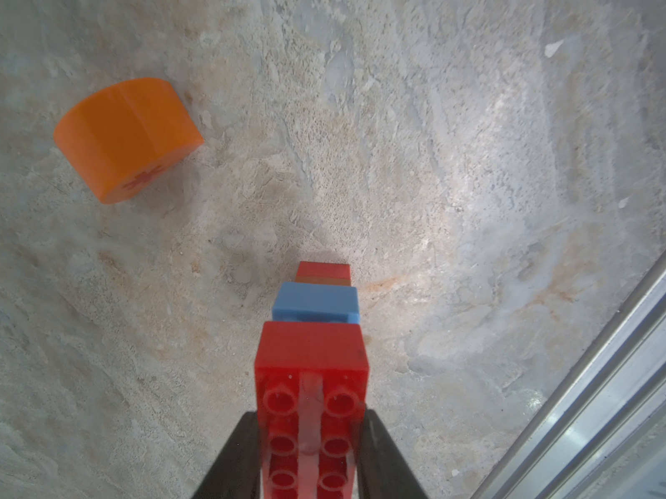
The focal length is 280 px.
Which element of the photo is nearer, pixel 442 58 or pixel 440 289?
pixel 442 58

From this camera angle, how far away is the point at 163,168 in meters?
0.144

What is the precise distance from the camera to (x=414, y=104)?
0.459 feet

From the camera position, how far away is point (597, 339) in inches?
7.27

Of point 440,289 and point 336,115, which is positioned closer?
point 336,115

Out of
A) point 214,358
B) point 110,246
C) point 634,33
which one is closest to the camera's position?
point 634,33

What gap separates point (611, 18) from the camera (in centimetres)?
12.9

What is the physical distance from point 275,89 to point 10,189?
0.173 m

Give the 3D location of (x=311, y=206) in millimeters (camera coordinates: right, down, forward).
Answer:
(-13, -22, 158)

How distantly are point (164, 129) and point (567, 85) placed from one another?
184 mm

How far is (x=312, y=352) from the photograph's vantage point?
0.081 metres

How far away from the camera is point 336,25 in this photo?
0.424ft

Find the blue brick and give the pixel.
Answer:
(315,302)

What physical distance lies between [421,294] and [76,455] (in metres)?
0.361

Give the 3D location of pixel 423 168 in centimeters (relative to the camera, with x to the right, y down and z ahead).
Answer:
(4.6, -3.9, 15.0)

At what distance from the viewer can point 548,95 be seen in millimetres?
138

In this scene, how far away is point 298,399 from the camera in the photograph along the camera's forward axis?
76mm

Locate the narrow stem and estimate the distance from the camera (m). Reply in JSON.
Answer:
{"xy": [324, 273], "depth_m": 0.156}

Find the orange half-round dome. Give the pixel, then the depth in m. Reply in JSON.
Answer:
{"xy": [127, 137], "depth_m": 0.118}

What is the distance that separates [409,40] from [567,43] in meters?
0.067

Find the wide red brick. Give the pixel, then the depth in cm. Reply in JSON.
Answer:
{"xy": [311, 359], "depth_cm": 7.9}
